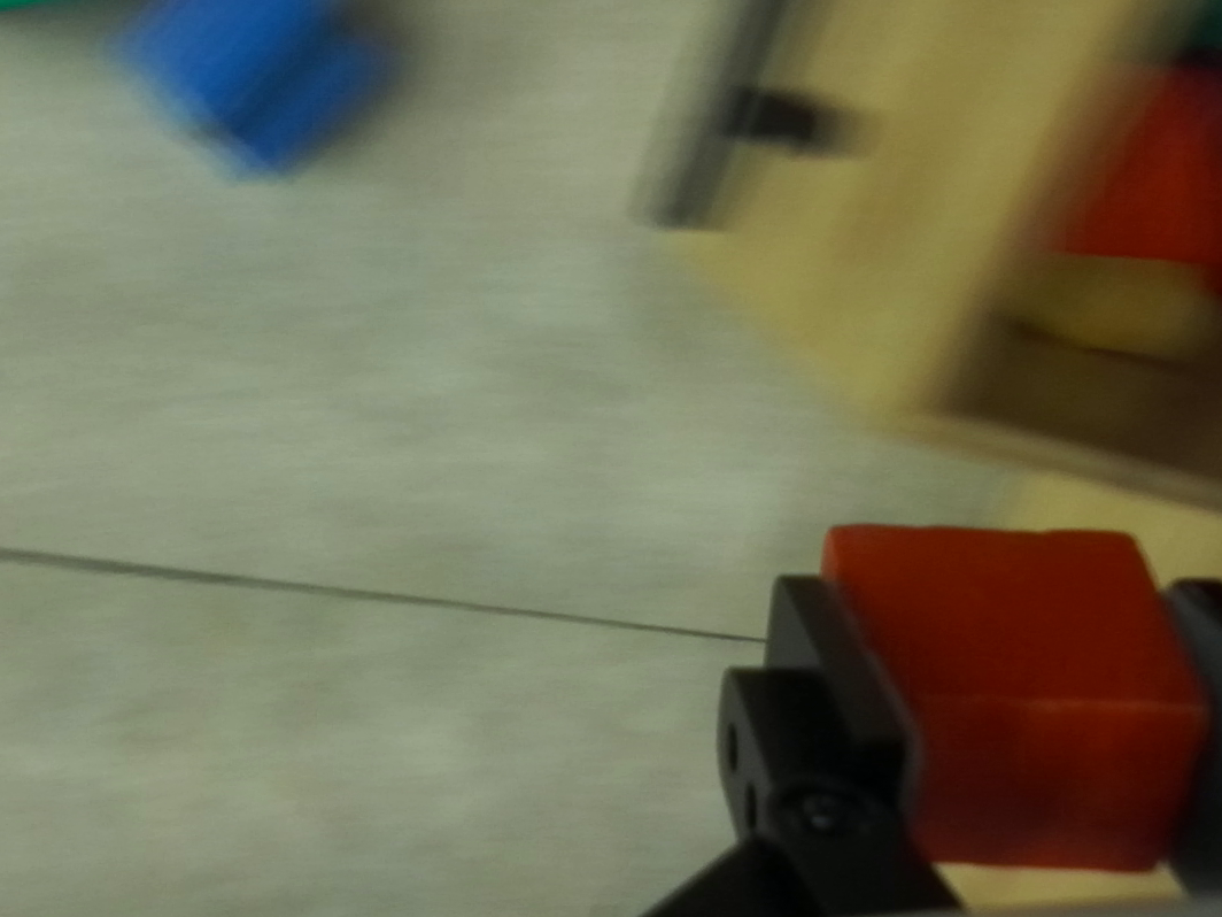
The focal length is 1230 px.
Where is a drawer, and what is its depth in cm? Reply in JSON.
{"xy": [868, 249], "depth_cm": 23.4}
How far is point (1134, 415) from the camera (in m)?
0.265
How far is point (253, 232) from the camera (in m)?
0.316
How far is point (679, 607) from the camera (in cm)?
40.6
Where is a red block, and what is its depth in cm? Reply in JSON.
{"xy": [1018, 690], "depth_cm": 13.3}
